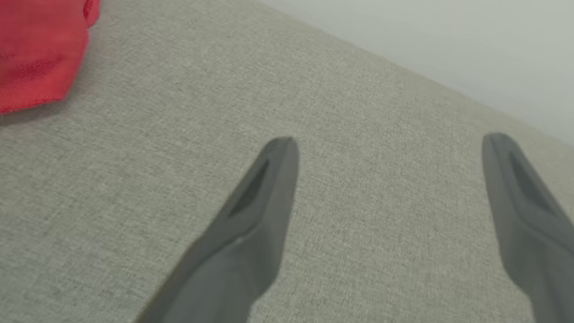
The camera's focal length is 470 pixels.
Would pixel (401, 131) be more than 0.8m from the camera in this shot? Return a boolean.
False

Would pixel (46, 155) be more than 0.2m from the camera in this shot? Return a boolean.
True

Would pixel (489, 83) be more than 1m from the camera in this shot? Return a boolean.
False

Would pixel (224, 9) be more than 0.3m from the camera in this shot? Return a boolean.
True

